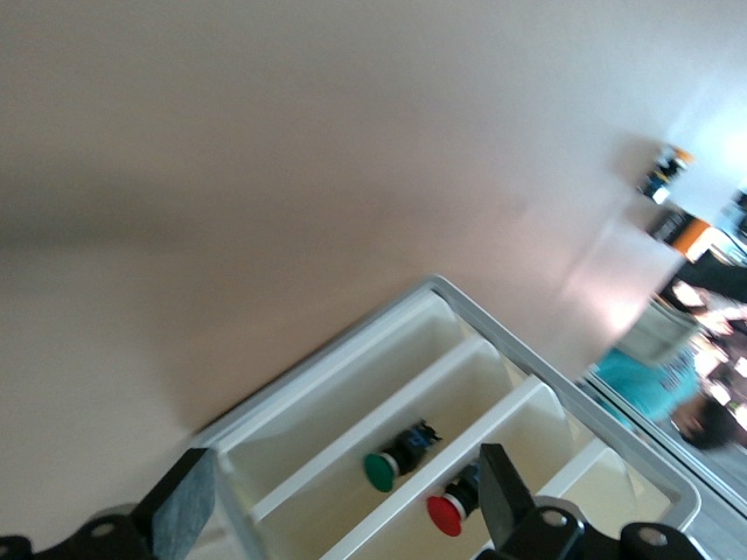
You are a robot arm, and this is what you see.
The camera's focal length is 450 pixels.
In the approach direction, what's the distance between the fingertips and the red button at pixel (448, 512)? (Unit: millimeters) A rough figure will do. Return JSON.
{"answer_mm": 211}

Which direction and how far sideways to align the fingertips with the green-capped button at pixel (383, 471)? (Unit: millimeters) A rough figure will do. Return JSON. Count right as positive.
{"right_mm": 16}

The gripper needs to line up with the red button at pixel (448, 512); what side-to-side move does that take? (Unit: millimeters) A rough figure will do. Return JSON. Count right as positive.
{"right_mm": 72}

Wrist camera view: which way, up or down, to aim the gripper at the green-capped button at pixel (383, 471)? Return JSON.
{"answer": "down"}

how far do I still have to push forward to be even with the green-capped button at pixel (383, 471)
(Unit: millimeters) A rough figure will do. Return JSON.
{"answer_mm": 252}

